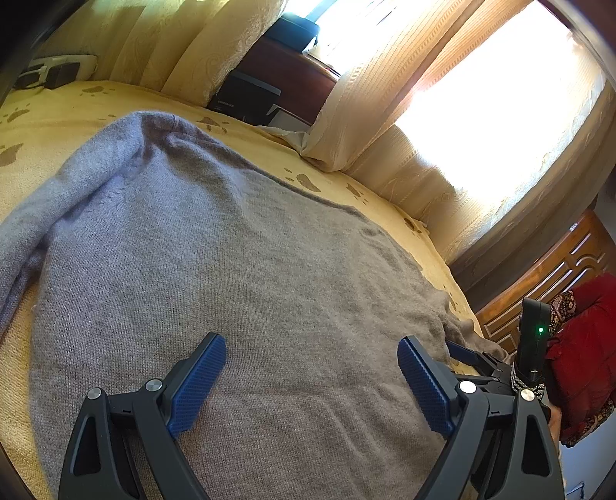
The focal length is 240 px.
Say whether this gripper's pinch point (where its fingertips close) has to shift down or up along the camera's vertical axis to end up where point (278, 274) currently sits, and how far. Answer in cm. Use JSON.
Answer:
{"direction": "up", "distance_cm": 3.1}

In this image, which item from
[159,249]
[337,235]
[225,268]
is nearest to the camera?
[159,249]

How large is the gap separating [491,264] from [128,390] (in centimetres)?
100.1

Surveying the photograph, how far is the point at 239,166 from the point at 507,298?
1.960 meters

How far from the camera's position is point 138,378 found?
0.076 m

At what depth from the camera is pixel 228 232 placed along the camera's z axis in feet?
0.545

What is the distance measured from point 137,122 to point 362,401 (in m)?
0.283

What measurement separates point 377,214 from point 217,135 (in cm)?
33.0

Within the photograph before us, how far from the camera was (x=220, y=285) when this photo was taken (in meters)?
0.135

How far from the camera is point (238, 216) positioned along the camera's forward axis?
7.25 inches

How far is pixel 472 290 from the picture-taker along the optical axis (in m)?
0.838

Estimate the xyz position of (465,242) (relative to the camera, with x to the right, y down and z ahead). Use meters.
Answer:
(0.418, -0.073, 0.538)

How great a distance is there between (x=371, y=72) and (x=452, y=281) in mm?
490

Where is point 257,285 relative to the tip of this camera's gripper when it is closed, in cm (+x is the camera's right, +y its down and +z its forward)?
(-3.5, -2.5, 2.3)

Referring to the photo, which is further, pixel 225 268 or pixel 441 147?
pixel 441 147

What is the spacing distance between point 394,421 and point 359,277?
5.67 inches

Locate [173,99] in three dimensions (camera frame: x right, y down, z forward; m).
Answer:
(-0.225, -0.280, 0.263)

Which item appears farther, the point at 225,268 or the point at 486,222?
the point at 486,222

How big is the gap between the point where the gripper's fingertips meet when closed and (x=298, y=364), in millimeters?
23

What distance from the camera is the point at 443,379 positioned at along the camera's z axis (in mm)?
72

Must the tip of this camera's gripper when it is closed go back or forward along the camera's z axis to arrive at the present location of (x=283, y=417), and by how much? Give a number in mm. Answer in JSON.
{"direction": "back", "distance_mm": 24}

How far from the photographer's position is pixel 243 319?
0.132 metres

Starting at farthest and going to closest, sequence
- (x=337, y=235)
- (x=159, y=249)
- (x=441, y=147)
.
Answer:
(x=441, y=147) > (x=337, y=235) > (x=159, y=249)

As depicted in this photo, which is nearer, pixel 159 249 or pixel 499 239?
pixel 159 249

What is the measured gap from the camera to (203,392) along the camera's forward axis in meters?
0.080

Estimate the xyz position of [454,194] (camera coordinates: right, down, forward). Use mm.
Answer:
(421, -219, 573)

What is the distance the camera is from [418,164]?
0.471 m
